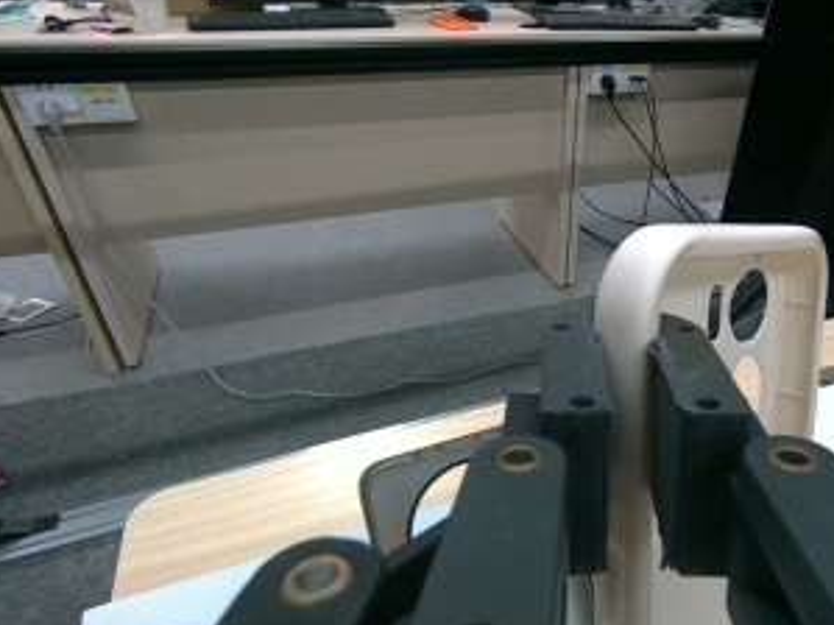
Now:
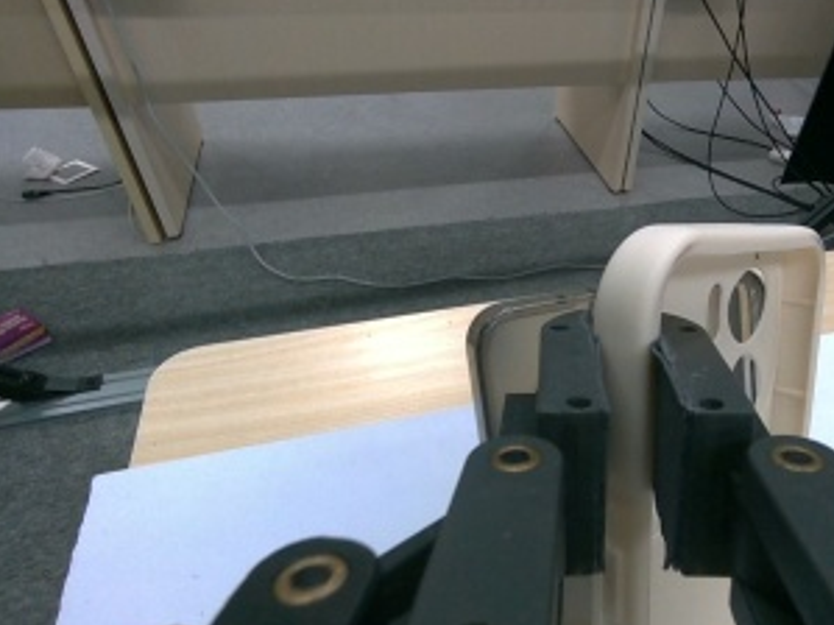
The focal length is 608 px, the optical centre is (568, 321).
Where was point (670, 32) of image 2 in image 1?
[593, 143]
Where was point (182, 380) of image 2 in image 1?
[156, 520]
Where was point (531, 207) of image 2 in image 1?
[481, 308]
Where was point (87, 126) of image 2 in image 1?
[45, 266]
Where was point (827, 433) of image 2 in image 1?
hidden
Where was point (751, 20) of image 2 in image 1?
[663, 128]
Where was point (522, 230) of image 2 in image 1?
[474, 330]
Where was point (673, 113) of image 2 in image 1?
[607, 206]
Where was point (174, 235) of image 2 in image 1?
[132, 364]
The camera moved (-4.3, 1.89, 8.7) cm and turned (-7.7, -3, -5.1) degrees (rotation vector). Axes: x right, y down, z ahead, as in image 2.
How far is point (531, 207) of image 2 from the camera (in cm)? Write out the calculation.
Same point in image 1: (481, 308)
Lens distortion: small
Without the rotation = (481, 308) rotated by (7.7, 3, 5.1) degrees = (518, 220)
Parallax in x = 518 - 531 = -13 px
Pixels from centre = 518 - 568 = -50 px
Depth = (focal length × move right - pixels from centre × move ahead) / parallax = (608 × (-4.3) - (-50) × 8.7) / (-13) = (-2614.4 - (-435)) / (-13) = -2179.4 / (-13) = 167.6 cm
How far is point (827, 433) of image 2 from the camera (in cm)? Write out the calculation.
Same point in image 1: hidden, so can't triangulate
Depth ≈ 30.6 cm
